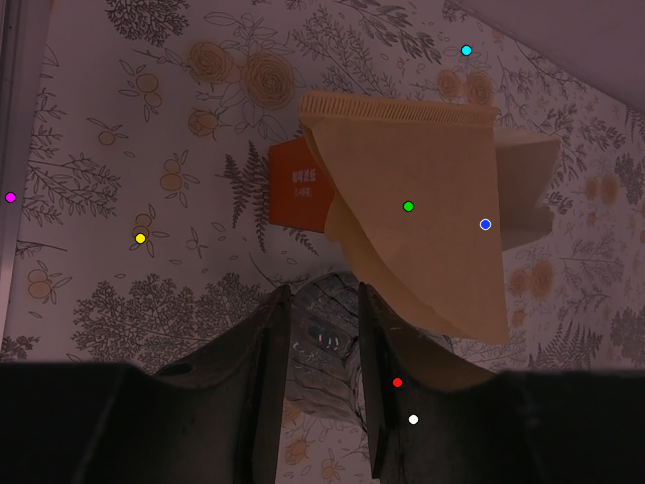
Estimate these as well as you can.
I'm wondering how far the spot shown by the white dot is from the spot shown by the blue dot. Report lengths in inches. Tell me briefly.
Just about 5.7 inches.
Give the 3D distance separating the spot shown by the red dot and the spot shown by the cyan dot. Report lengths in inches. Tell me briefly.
14.9 inches or so.
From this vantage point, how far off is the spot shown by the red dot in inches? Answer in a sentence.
The depth is 2.7 inches.
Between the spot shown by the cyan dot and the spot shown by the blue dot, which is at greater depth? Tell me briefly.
the spot shown by the cyan dot
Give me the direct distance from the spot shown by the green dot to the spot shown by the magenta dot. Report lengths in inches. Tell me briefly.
Roughly 8.3 inches.
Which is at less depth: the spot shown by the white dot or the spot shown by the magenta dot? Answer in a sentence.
Pretty sure it's the spot shown by the white dot.
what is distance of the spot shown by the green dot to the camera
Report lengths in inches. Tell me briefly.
Maybe 6.2 inches.
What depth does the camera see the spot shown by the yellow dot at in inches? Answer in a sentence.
It's about 9.6 inches away.
